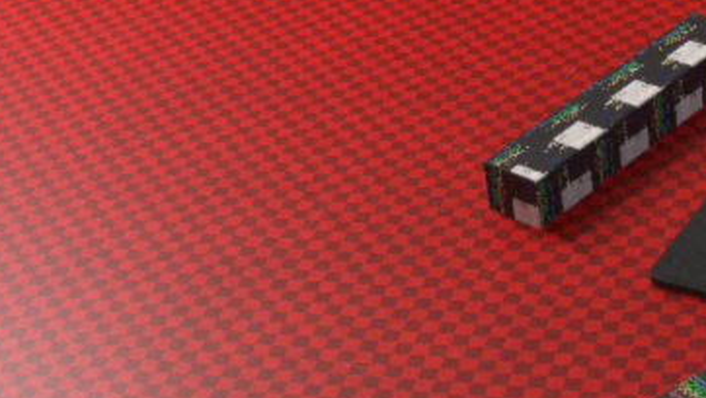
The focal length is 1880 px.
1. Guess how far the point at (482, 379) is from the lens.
Around 98.7 cm.
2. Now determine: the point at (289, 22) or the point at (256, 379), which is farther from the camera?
The point at (289, 22) is the farther one.
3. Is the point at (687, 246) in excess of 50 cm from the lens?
Yes.
